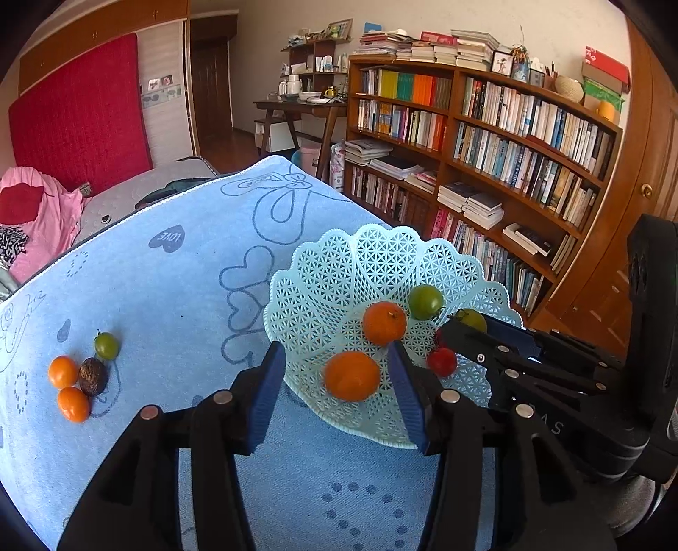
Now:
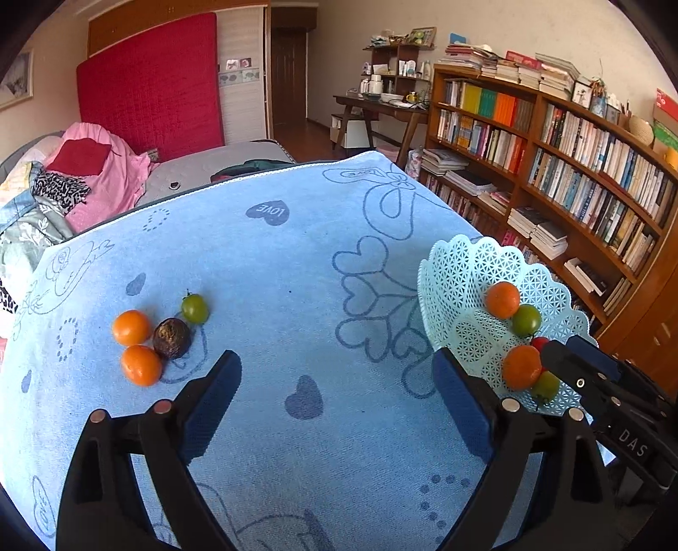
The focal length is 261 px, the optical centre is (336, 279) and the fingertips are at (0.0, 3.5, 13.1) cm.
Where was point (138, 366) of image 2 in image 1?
[70, 406]
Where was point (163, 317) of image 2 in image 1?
[84, 358]
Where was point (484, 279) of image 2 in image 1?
[374, 268]
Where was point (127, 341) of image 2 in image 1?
[61, 385]
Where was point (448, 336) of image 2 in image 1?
[332, 340]
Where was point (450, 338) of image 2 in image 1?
[333, 342]
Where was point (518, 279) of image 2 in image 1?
[416, 259]
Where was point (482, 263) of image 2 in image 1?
[368, 253]
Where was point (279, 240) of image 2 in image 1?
[175, 266]
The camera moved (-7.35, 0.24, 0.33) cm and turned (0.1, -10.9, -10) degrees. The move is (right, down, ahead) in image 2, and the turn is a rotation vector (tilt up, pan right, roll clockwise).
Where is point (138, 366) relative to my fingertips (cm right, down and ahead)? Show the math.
In image 1: (70, 406)
Lens distortion: too large to triangulate
Depth ~ 16.7 cm
Right of the camera ~ -16.9 cm
Down from the camera ~ 7.4 cm
From the fingertips = (right, down, depth) - fingertips = (-16.9, 7.4, 16.7) - (0.0, 3.5, 13.1) = (-16.9, 3.9, 3.6) cm
Would the fingertips close on that exact spot? no
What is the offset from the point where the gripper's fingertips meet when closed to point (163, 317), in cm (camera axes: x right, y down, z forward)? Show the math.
In image 1: (84, 358)
Lens distortion: too large to triangulate
Depth ~ 23.3 cm
Right of the camera ~ -18.5 cm
Down from the camera ~ 4.0 cm
From the fingertips = (right, down, depth) - fingertips = (-18.5, 4.0, 23.3) - (0.0, 3.5, 13.1) = (-18.5, 0.5, 10.2) cm
Would the fingertips close on that exact spot? no
